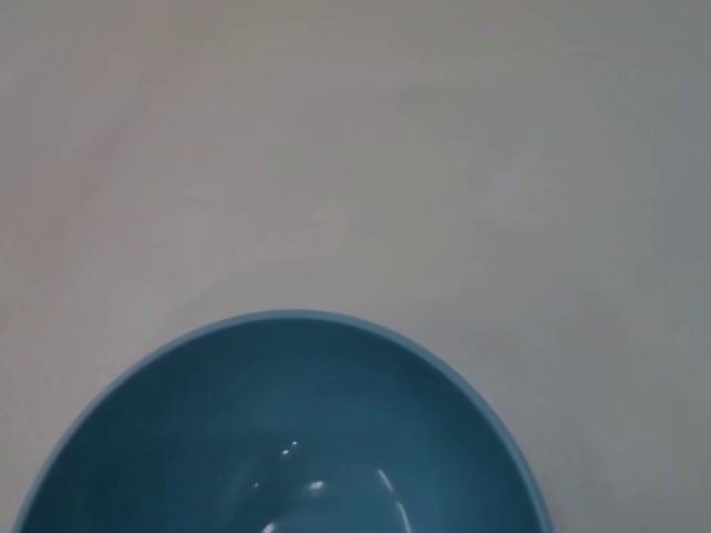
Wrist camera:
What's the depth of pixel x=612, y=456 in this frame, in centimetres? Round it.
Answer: Somewhere near 23 cm.
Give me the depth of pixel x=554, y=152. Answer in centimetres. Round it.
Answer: That's 30 cm.
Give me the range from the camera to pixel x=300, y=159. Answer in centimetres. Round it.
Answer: Estimated at 33 cm.
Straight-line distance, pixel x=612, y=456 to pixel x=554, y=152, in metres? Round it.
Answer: 0.13 m
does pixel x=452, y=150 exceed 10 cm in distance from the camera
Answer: yes
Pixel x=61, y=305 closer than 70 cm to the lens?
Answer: yes
